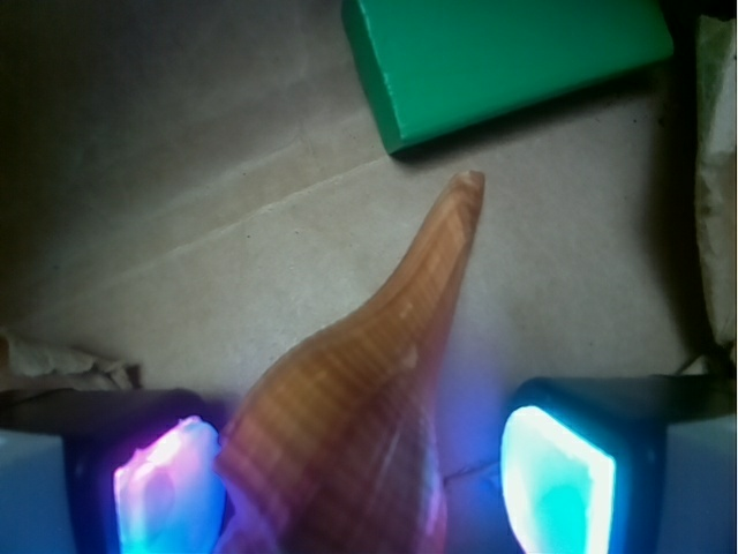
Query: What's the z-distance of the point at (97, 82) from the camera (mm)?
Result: Its depth is about 65mm.
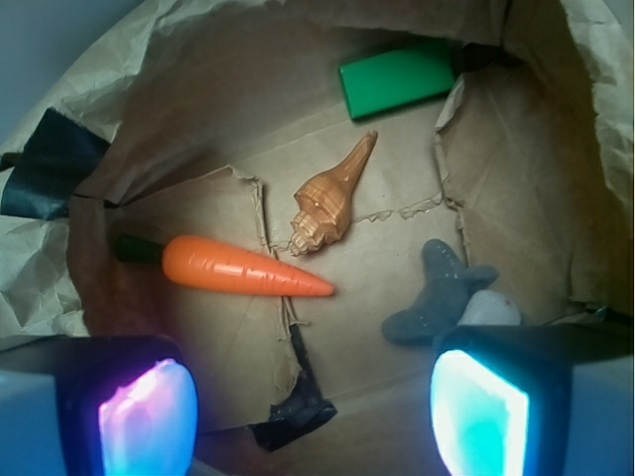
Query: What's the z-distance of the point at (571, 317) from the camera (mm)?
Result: Its depth is about 169mm.
